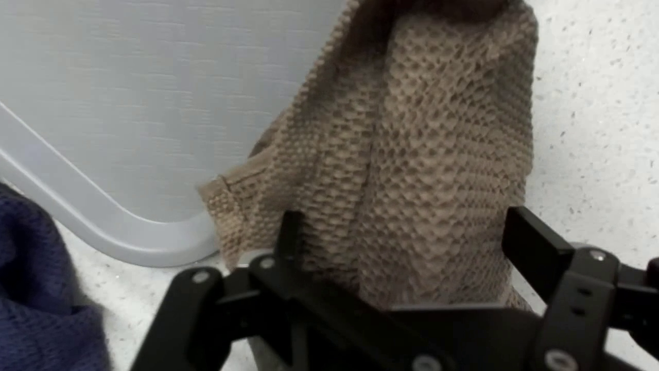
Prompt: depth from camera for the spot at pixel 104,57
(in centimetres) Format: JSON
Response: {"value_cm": 18.8}

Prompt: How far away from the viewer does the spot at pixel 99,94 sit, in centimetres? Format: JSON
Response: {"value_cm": 19.4}

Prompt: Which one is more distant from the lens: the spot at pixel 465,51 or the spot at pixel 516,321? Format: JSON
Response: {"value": "spot at pixel 465,51"}

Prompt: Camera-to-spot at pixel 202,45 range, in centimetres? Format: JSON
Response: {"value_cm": 18.6}

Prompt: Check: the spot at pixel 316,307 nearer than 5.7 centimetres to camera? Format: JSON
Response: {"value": false}

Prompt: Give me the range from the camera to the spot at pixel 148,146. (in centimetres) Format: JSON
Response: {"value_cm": 20.2}

